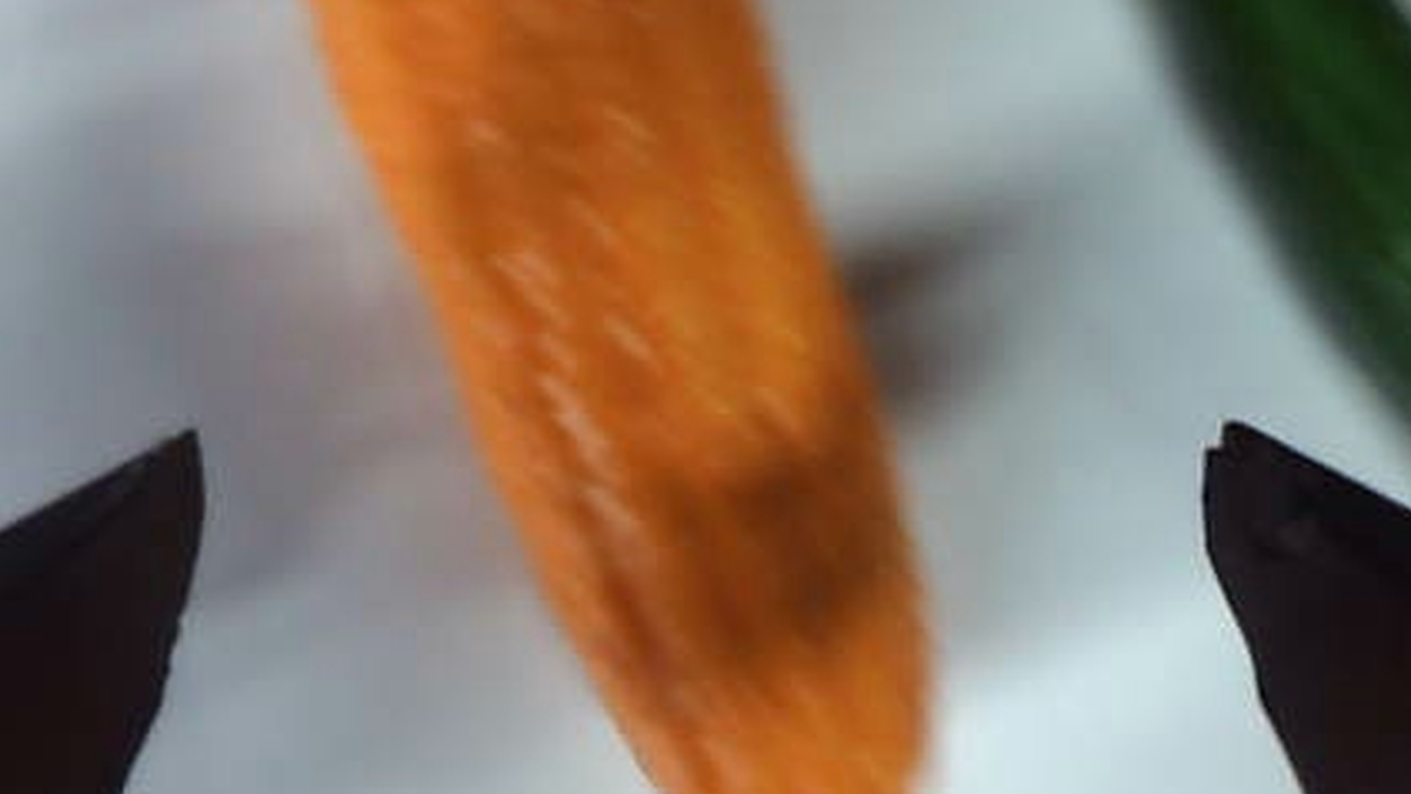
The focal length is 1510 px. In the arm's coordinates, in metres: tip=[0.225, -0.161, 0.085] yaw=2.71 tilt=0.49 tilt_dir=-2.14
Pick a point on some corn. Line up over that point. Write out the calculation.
Corn: pixel (622, 278)
Going straight down, the gripper lands at: (699, 471)
Error right in the image ≈ -0.007 m
Error up in the image ≈ 0.019 m
Image right, in the arm's axes = (cos(yaw), sin(yaw)) = (cos(2.71), sin(2.71)) = (-0.908, 0.418)
Image up, in the arm's axes = (-sin(yaw), cos(yaw)) = (-0.418, -0.908)
Move = error right × image right + error up × image up = -0.007 × (-0.908, 0.418) + 0.019 × (-0.418, -0.908) = (-0.002, -0.020) m
Goal = tip + move = (0.225, -0.161) + (-0.002, -0.020) = (0.223, -0.181) m
Distance to move = √((-0.002)² + (-0.020)²) = 0.02010 m
Already lined up (within 0.02 m)? 0.02010 ≥ 0.02, so no
